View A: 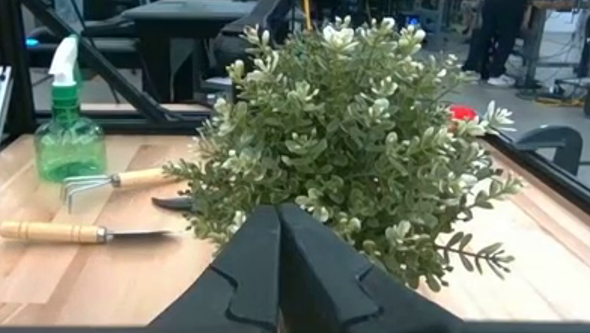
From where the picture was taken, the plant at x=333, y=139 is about 25 cm away.
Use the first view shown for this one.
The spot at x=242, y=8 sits 123 cm from the camera.
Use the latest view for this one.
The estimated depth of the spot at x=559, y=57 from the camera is 500 cm.
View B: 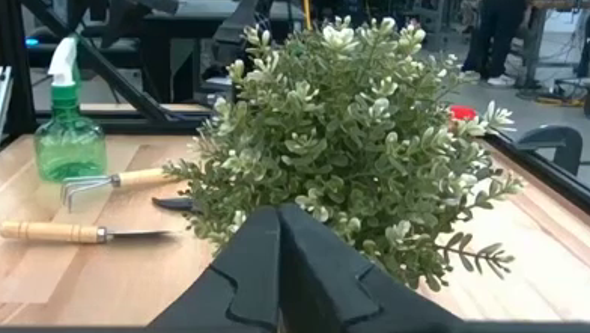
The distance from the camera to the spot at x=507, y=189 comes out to 28 cm.
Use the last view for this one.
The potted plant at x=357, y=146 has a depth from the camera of 24 cm.
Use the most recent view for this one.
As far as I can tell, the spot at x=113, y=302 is 37 cm from the camera.
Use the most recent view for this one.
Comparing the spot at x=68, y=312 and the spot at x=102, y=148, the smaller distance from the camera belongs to the spot at x=68, y=312.
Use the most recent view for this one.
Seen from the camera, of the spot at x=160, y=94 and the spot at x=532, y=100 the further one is the spot at x=532, y=100.
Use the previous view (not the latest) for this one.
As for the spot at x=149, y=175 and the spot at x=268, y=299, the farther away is the spot at x=149, y=175.
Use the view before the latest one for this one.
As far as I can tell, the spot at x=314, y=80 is 26 cm from the camera.
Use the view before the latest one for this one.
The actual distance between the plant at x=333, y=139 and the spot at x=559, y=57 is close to 547 cm.
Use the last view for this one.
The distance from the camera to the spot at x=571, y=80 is 429 cm.
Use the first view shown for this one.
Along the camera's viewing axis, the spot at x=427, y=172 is 24 cm out.
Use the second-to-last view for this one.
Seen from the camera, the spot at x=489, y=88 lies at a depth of 488 cm.
